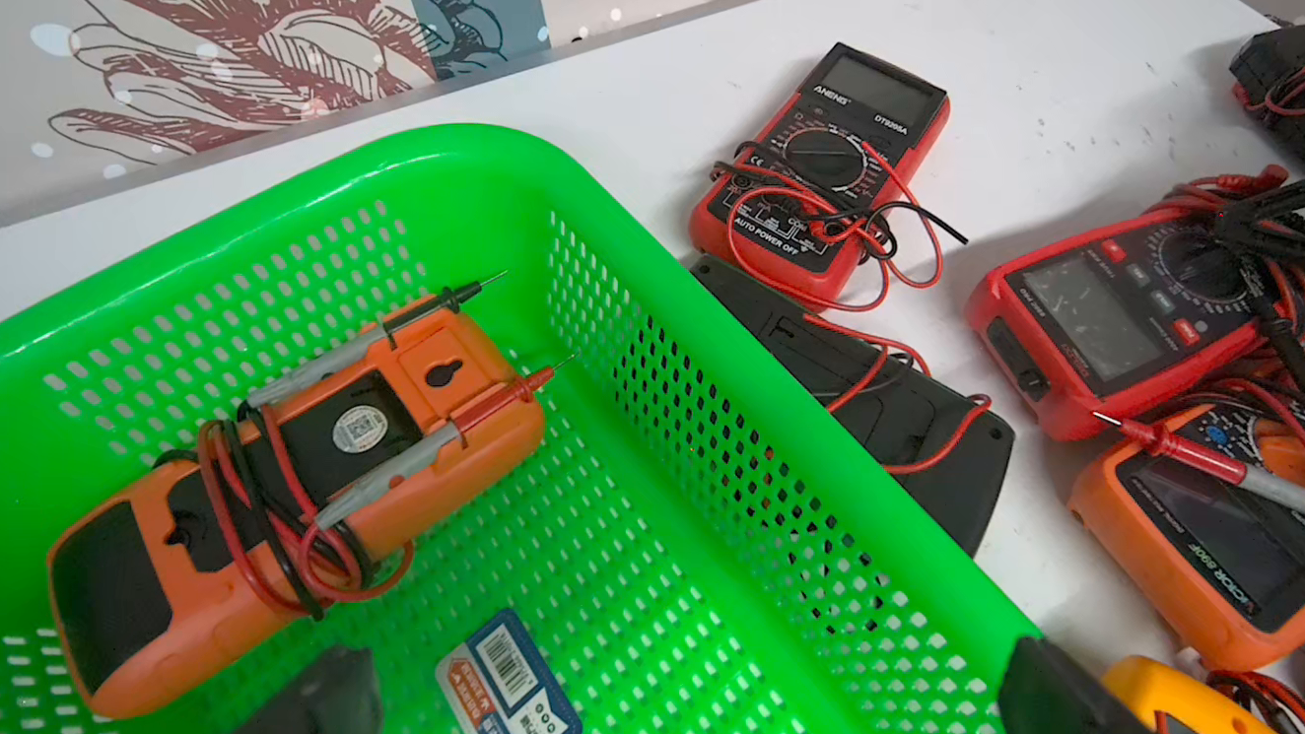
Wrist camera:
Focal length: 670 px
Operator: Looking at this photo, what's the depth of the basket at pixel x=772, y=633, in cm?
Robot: ~26.5 centimetres.
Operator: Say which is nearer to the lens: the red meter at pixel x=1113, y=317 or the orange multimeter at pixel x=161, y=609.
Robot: The orange multimeter.
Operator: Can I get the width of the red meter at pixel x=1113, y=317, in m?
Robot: ~0.082 metres.
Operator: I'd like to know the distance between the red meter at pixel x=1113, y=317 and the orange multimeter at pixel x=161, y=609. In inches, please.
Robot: ~15.5 inches.
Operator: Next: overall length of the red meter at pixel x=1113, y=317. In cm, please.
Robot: ~12.3 centimetres.
